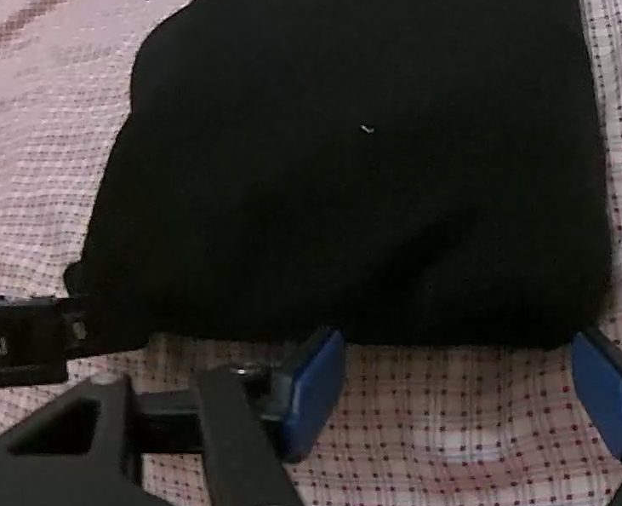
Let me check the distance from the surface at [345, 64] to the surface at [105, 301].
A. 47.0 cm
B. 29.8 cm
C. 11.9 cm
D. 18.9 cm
C.
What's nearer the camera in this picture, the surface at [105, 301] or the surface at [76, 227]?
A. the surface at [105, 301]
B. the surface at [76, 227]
A.
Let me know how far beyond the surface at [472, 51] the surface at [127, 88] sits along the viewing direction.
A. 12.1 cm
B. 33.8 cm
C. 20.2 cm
C.
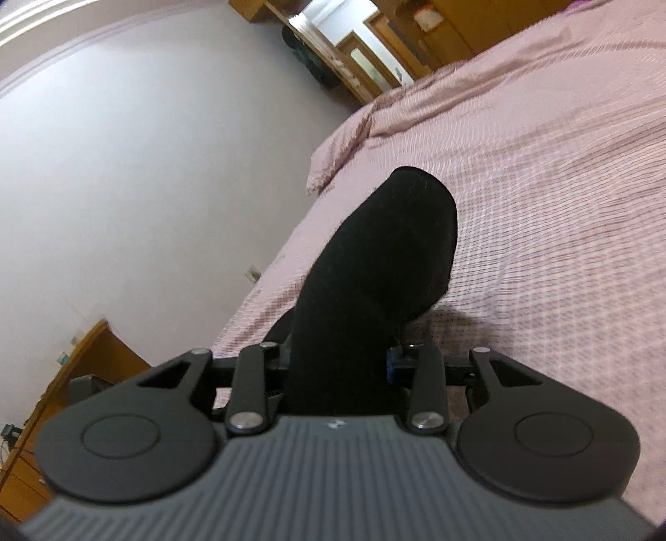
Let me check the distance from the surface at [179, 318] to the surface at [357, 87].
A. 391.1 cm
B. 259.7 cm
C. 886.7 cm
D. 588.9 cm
B.
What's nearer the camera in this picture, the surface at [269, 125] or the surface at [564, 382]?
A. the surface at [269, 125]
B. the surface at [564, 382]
B.
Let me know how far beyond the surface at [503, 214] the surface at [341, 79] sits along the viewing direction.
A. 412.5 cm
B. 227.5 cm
B.
